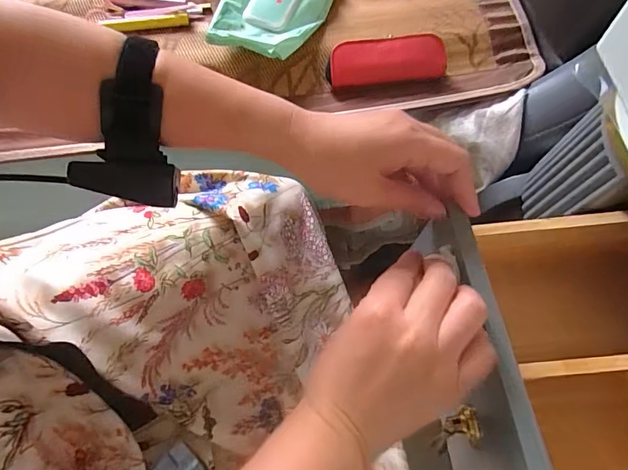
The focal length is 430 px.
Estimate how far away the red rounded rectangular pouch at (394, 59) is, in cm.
52.7
